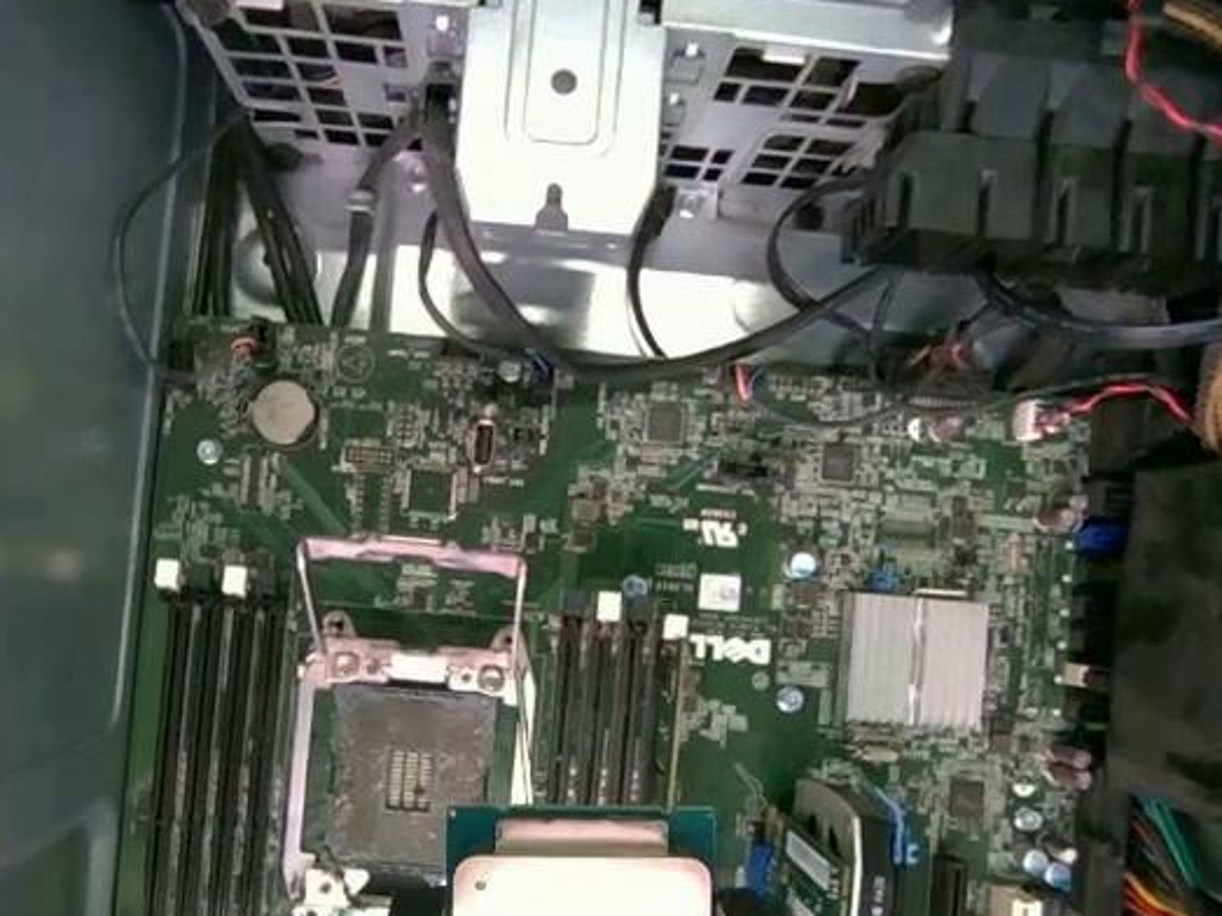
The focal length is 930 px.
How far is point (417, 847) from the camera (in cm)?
29.5
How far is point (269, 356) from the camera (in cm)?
30.0
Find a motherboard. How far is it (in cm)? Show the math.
Position in the image: (699, 604)
Edge pixels: (137, 667), (1062, 696)
Size in the image = sqrt((1062 - 137)**2 + (696 - 667)**2) = 925 px
Actual size ~ 30.2 cm
Depth = focal length * actual size / size in the image = 930 * 30.2 / 925 = 30.4 cm
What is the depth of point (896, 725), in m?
0.299
